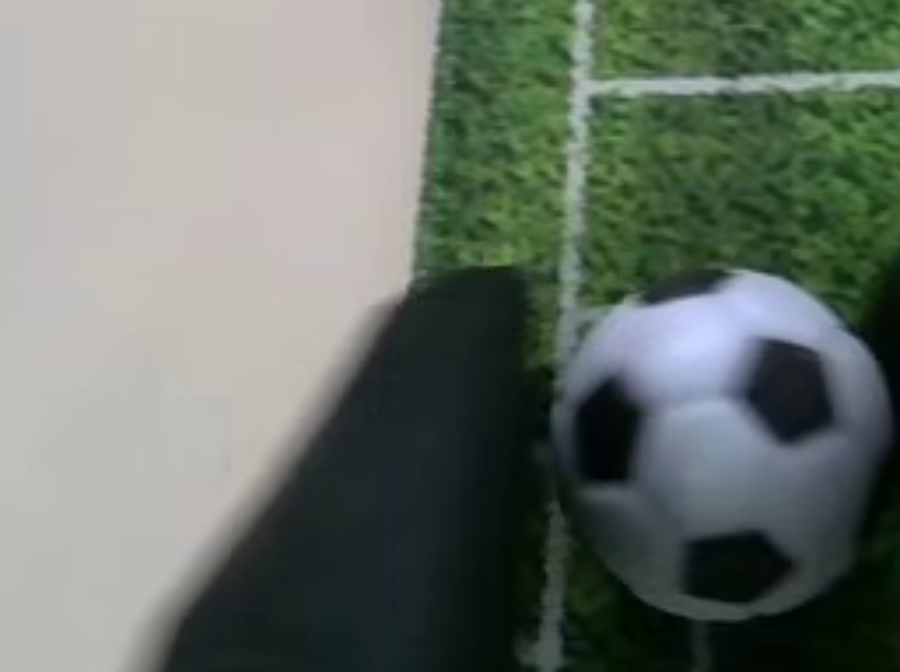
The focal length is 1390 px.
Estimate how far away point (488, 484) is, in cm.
7.4
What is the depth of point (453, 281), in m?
0.089
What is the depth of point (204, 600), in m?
0.065
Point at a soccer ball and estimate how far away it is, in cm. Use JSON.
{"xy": [726, 435], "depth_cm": 8.0}
